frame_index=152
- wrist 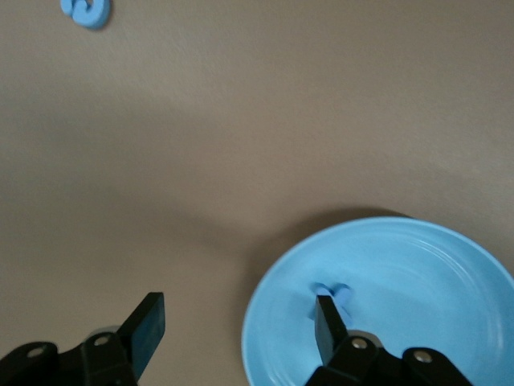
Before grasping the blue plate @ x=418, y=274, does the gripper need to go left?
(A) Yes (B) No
(B)
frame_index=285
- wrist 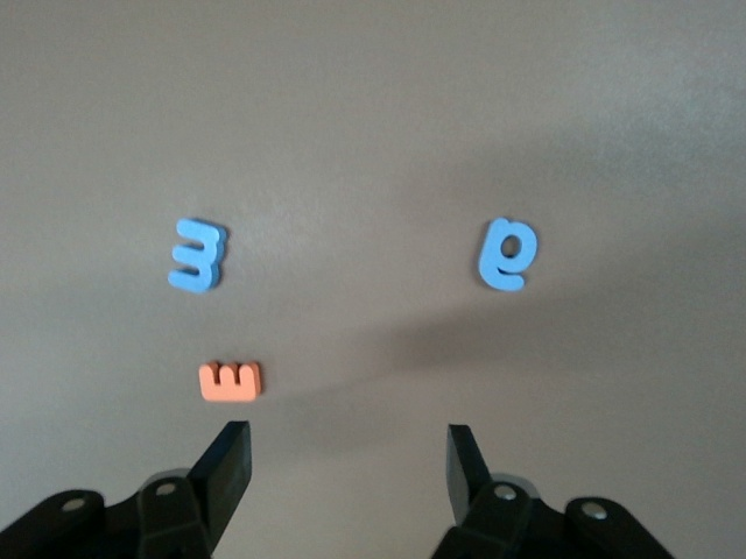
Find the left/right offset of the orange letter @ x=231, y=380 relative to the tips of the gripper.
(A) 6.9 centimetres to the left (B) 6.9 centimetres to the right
(A)
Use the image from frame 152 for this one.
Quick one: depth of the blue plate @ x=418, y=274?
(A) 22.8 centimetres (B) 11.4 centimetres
(A)
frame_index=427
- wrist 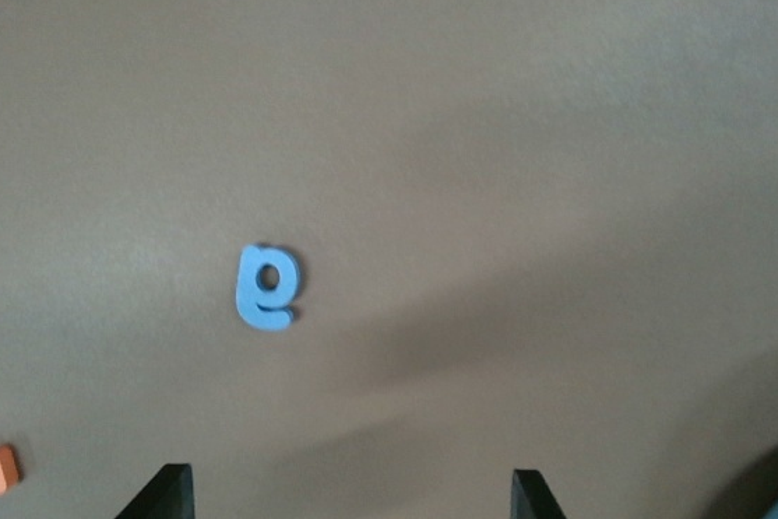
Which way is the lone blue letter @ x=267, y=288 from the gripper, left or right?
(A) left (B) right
(A)
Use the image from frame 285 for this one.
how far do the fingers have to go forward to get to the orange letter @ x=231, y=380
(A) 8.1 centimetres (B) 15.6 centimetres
(A)
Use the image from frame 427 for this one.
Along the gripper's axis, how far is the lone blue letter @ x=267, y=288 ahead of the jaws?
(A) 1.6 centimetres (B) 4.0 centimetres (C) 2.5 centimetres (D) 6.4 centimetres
(D)
